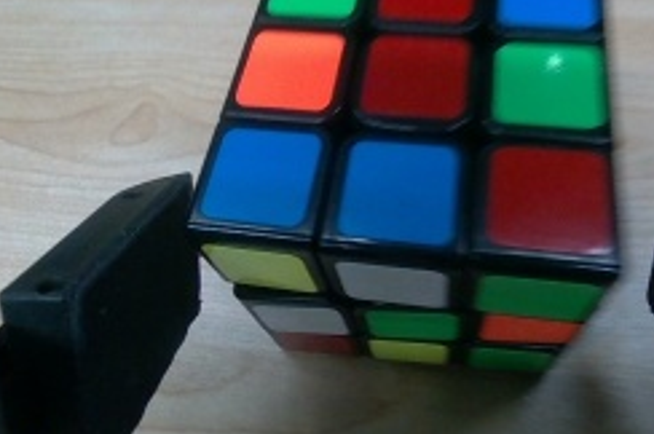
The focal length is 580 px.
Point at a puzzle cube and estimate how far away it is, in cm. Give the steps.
Position in the image: (416, 129)
Edge pixels: (210, 152), (611, 169)
Size in the image = sqrt((611 - 210)^2 + (169 - 152)^2) = 401 px
True size ≈ 5.1 cm
Depth = focal length * true size / size in the image = 580 * 5.1 / 401 = 7.4 cm
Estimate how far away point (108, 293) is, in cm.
6.9
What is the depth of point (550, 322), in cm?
9.0
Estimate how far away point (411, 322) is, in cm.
9.9
